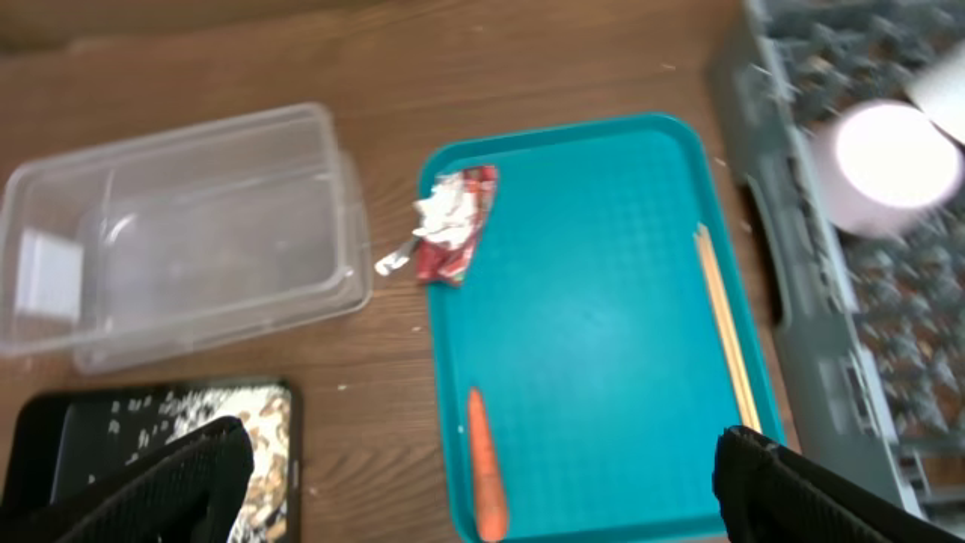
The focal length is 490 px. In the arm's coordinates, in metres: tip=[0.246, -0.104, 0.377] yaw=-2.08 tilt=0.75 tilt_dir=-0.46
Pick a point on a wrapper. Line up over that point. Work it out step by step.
Wrapper: pixel (451, 228)
Spot straight below the gripper: (500, 425)
Error right in the image: about -0.050 m
Error up in the image: about 0.190 m
Image right, in the arm's axes = (cos(yaw), sin(yaw)) = (cos(-2.08), sin(-2.08)) = (-0.487, -0.873)
Image up, in the arm's axes = (-sin(yaw), cos(yaw)) = (0.873, -0.487)
Move = error right * image right + error up * image up = -0.050 * (-0.487, -0.873) + 0.190 * (0.873, -0.487) = (0.190, -0.049) m
Target = tip + move = (0.246, -0.104) + (0.190, -0.049) = (0.436, -0.153) m
Distance to move = sqrt(0.190^2 + (-0.049)^2) = 0.196 m
Lined up already (within 0.02 m)? 0.196 >= 0.02, so no
